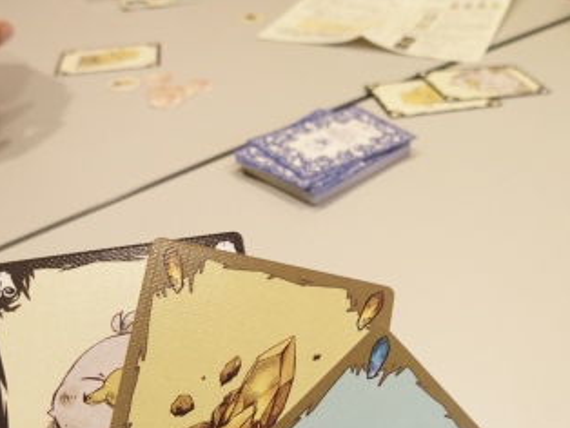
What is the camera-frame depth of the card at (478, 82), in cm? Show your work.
Edge pixels: (430, 85), (540, 82)
Physical size parallel to the image plane ≈ 8.9 cm
Apparent size = √((540 − 430)² + (85 − 82)²) = 110 px
Focal length ≈ 650 px
Depth = focal length × physical size ÷ apparent size = 650 × 8.9 ÷ 110 = 52.6 cm
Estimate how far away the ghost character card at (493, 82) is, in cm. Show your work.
Edge pixels: (429, 83), (538, 80)
Physical size parallel to the image plane ≈ 8.8 cm
Apparent size = √((538 − 429)² + (83 − 80)²) = 109 px
Depth = focal length × physical size ÷ apparent size = 650 × 8.8 ÷ 109 = 52.5 cm
